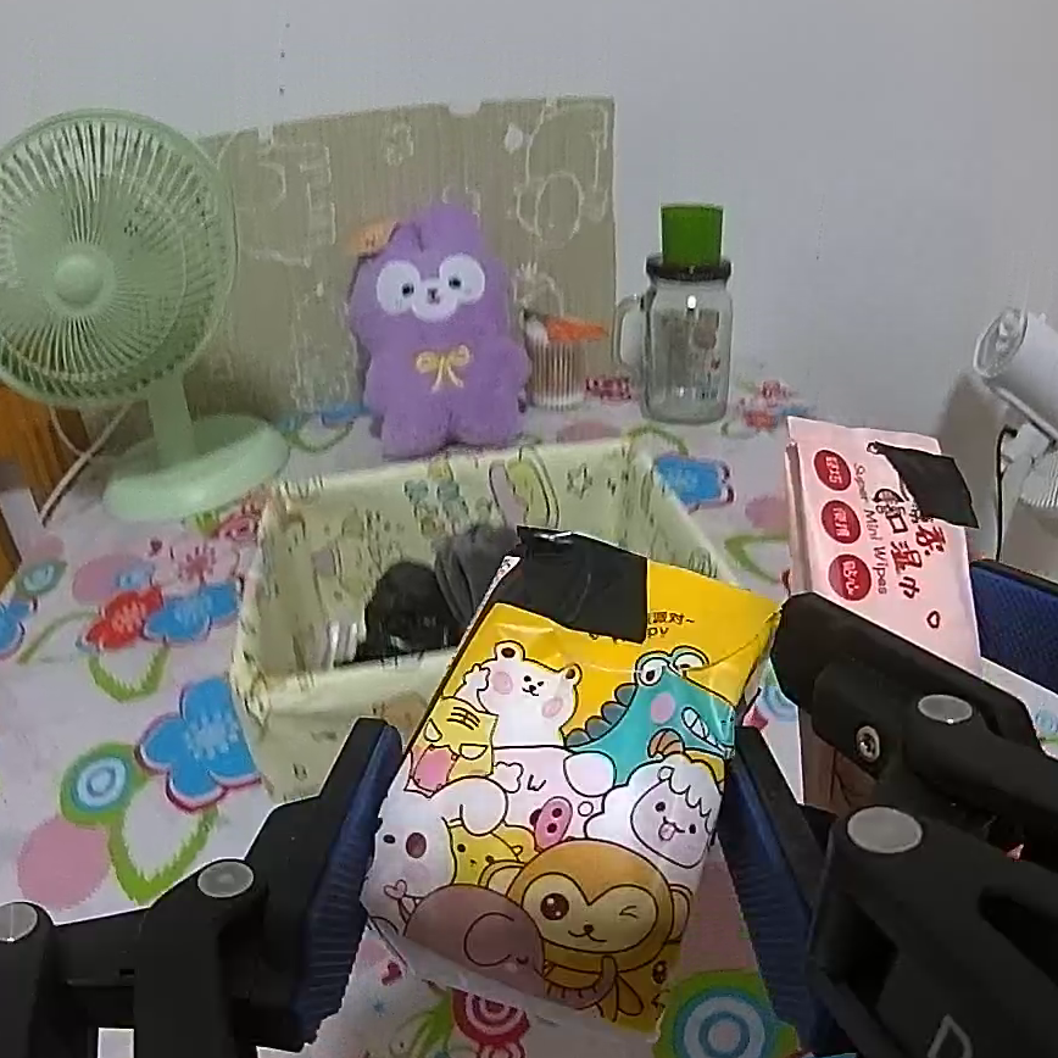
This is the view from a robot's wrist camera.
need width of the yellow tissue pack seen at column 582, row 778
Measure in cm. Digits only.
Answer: 4.5
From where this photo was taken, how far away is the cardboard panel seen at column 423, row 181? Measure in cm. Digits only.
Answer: 61.9
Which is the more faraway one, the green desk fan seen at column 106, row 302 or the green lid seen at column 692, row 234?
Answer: green lid
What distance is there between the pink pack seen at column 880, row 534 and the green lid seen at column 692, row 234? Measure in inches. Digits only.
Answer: 19.7
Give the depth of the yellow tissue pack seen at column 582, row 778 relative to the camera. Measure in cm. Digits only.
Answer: 10.0
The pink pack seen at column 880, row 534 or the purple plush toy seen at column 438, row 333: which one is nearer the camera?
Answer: pink pack
